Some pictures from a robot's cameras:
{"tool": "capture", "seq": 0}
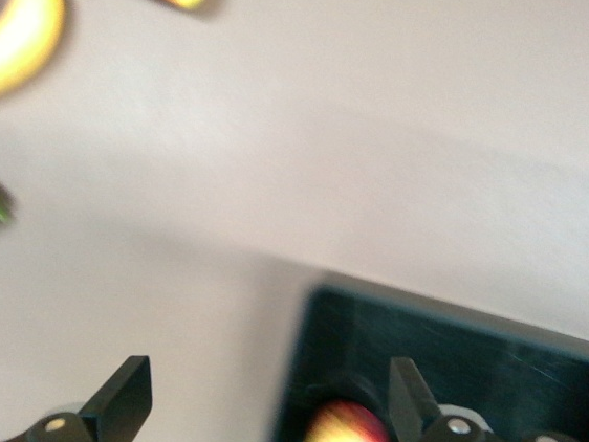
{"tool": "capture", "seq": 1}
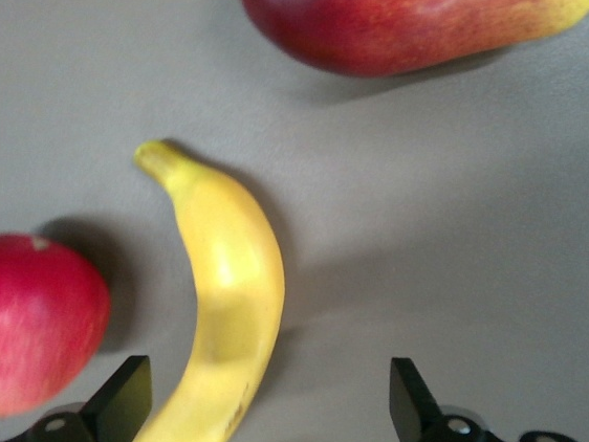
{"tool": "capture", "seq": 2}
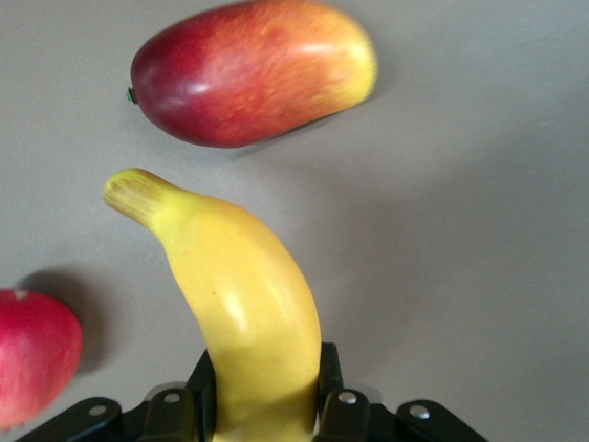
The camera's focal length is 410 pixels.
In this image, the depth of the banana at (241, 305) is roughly 0.126 m.
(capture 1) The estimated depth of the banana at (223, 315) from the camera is 0.172 m.
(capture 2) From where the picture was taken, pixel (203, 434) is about 0.124 m away.
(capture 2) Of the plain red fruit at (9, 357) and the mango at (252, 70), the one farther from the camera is the plain red fruit.
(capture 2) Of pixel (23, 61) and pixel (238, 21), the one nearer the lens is pixel (238, 21).
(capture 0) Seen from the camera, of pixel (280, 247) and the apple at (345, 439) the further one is pixel (280, 247).
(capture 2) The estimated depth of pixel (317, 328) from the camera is 0.137 m.
